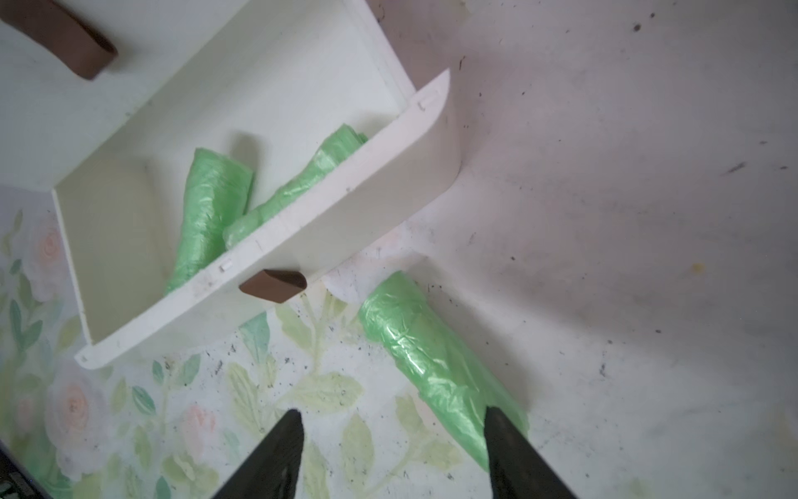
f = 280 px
Operator: lateral/vertical alignment correction for the open bottom drawer at column 345, row 202
Robot: 2.3 cm to the left, 5.1 cm up.
Operator: Tool tip moves 8.1 cm along its heading. Still short of the green roll at column 423, row 359 afterwards? Write 1 for yes and 0 for no.
Robot: 0
Operator: Does the green roll at column 423, row 359 appear on the left or right relative to the tool tip?
Robot: Right.
Operator: In the direction the gripper is pointing, how far off is the open bottom drawer at column 345, row 202?
Robot: 6.7 cm.
